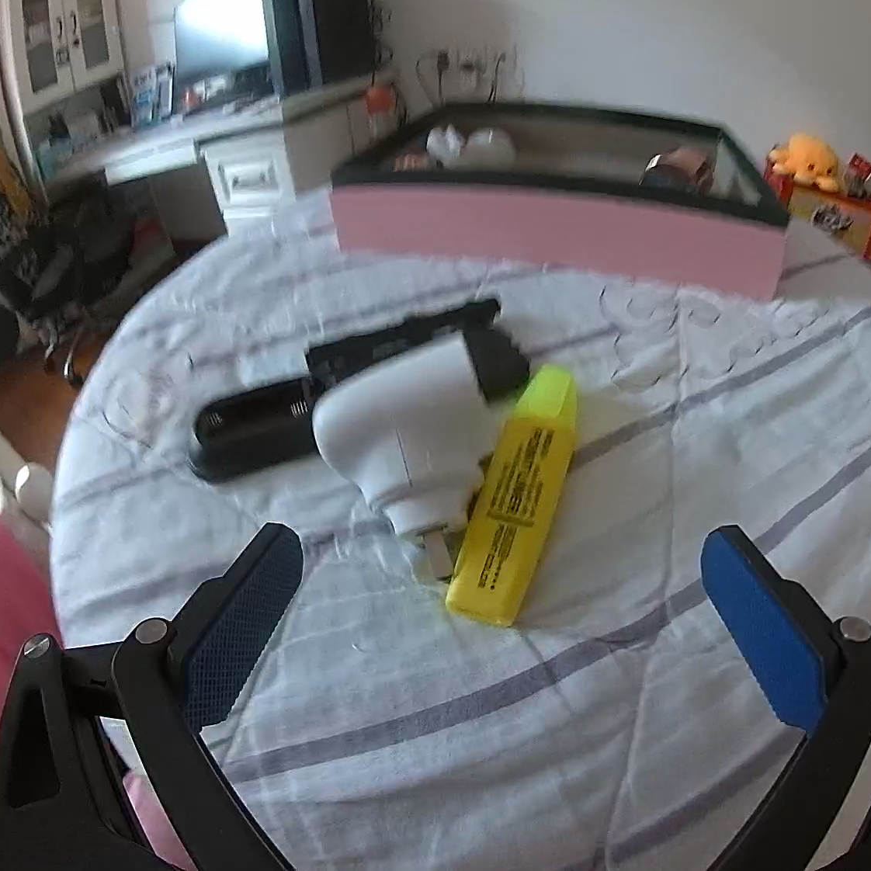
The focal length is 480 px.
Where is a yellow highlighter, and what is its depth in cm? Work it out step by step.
Location: (509, 525)
Edges: (484, 482), (555, 506)
Size in the image = √((555 − 484)² + (506 − 482)²) = 75 px
Real size ≈ 2.4 cm
Depth = focal length × real size / size in the image = 480 × 2.4 / 75 = 15.4 cm
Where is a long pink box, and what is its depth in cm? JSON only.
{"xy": [639, 238], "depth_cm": 24.9}
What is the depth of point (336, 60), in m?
0.974
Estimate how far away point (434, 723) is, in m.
0.105
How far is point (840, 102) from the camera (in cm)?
86.3
